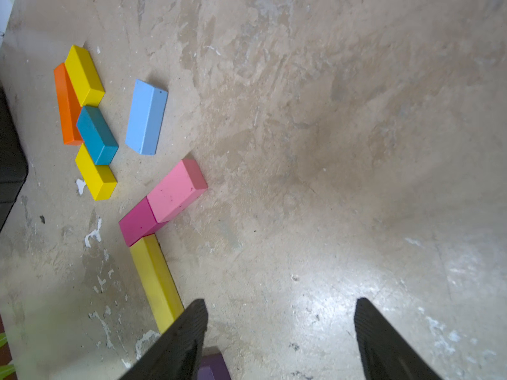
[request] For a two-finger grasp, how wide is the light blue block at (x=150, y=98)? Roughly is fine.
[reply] 3 cm
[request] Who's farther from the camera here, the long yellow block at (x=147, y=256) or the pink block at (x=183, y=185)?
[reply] The long yellow block
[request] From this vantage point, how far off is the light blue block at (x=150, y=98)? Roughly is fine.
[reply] 19 cm
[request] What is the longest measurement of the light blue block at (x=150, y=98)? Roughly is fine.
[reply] 6 cm
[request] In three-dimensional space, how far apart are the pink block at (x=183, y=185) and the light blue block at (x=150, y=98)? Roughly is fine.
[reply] 8 cm
